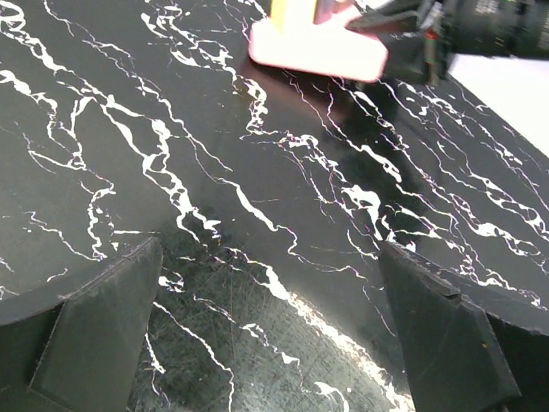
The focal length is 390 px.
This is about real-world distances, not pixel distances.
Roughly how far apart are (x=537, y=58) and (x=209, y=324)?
0.36 m

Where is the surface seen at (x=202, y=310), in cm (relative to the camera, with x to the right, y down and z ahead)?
(-5.1, 7.4, 27.5)

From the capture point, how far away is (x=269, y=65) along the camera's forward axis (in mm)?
400

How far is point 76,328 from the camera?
0.286 feet

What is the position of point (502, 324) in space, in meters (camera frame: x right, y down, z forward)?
(0.043, 0.023, 0.073)

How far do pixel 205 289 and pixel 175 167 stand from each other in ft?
0.34

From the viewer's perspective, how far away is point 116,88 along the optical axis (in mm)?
335

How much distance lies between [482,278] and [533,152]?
8.62 inches

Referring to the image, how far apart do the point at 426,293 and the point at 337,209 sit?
247mm

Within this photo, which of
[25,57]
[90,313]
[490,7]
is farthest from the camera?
[490,7]

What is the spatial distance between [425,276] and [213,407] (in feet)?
0.65

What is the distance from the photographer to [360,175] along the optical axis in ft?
1.24

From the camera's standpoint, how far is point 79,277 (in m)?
0.10

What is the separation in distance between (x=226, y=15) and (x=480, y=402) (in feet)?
1.42

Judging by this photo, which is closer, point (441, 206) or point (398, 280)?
point (398, 280)

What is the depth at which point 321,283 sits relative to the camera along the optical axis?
1.028 feet

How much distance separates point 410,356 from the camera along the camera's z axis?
11.7 centimetres

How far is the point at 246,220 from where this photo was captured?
31.8 centimetres

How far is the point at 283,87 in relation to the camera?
0.40m

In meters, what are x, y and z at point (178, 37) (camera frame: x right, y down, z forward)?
(-0.095, -0.167, 0.384)

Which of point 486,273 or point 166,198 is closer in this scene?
point 166,198

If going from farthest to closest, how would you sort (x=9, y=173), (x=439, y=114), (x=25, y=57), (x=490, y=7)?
(x=439, y=114) → (x=490, y=7) → (x=25, y=57) → (x=9, y=173)

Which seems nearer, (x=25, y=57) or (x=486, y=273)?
(x=25, y=57)
